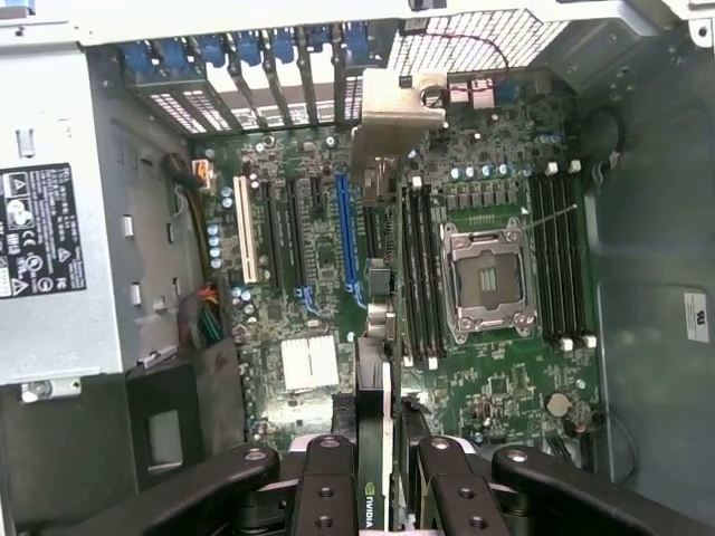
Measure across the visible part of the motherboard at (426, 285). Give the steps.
Physical span: about 30.9 cm
Edges: (230, 311), (587, 264)
Apparent span = sqrt((587 - 230)^2 + (311 - 264)^2) = 360 px
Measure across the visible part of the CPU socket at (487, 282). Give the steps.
Physical span: about 8.4 cm
Edges: (482, 231), (492, 329)
Apparent span = sqrt((492 - 482)^2 + (329 - 231)^2) = 99 px
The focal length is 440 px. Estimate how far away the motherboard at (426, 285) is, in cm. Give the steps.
Depth = focal length * physical span / apparent span = 440 * 30.9 / 360 = 37.8 cm
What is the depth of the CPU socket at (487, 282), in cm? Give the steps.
Depth = focal length * physical span / apparent span = 440 * 8.4 / 99 = 37.3 cm
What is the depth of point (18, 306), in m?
0.22
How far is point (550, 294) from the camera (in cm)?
37.9
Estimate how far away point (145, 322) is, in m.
0.26
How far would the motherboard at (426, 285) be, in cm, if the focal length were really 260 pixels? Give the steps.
Depth = focal length * physical span / apparent span = 260 * 30.9 / 360 = 22.3 cm
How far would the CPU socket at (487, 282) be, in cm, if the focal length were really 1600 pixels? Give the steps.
Depth = focal length * physical span / apparent span = 1600 * 8.4 / 99 = 135.8 cm
